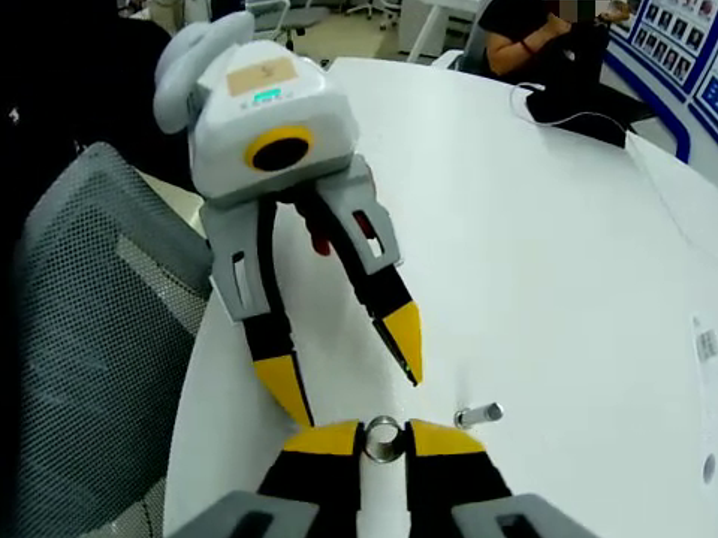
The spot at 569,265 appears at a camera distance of 0.279 meters.
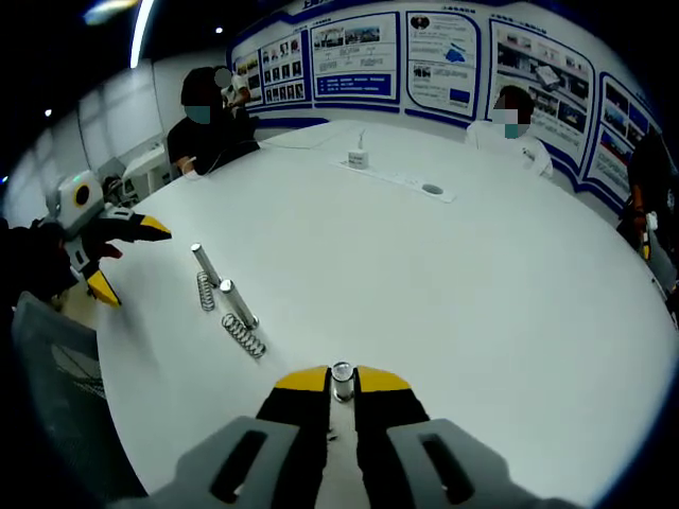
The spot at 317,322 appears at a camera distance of 0.194 meters.
